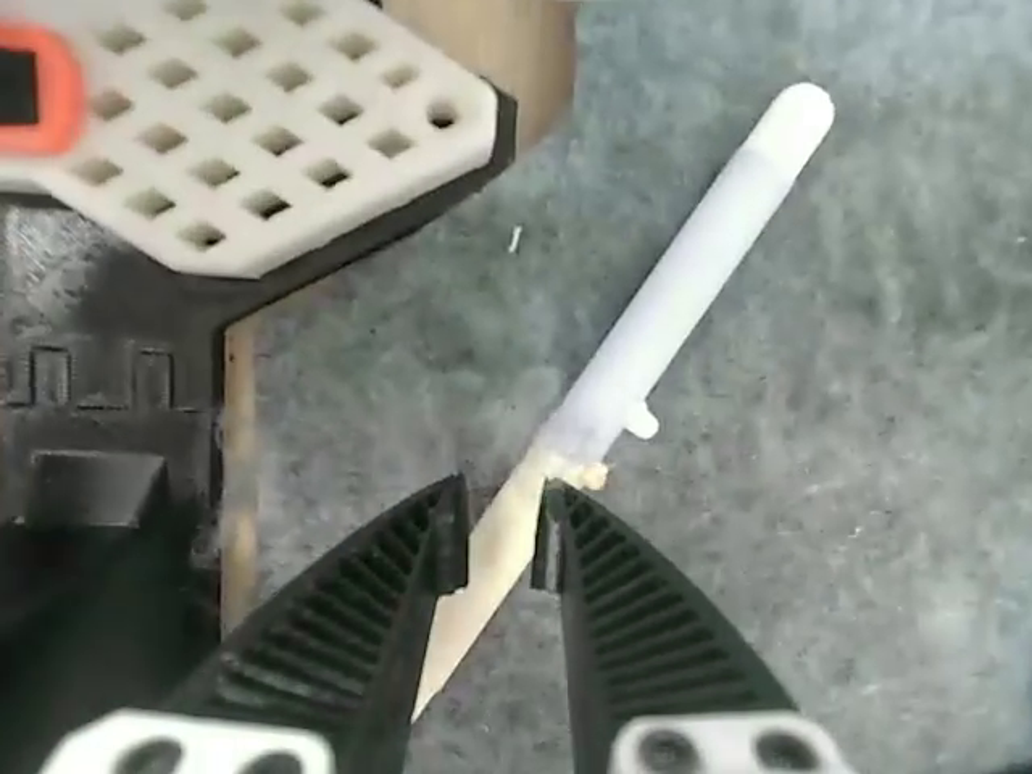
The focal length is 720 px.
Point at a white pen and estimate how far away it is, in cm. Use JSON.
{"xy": [695, 274], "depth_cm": 13.4}
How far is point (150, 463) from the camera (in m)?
0.126
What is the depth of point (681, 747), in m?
0.075
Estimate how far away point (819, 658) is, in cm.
14.6
